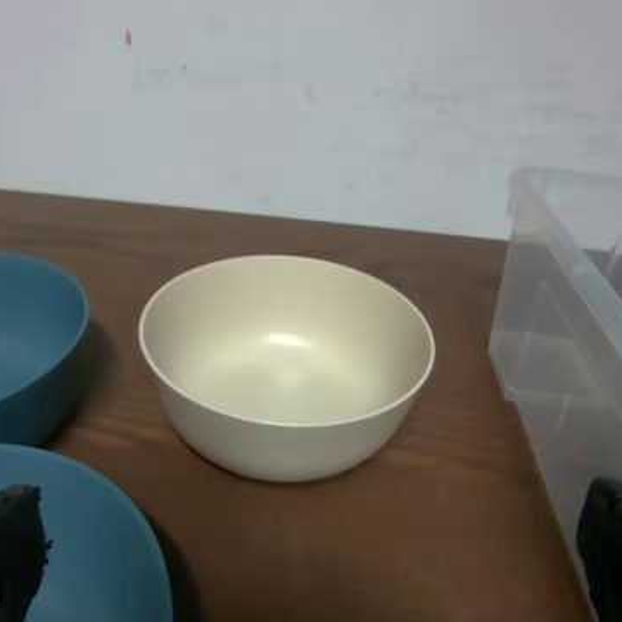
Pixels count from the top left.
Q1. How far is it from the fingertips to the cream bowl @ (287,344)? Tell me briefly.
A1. I'd put it at 295 mm.

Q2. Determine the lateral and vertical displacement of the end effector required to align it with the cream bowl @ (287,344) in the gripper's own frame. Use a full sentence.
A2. Move the gripper 9 mm to the left and 120 mm down.

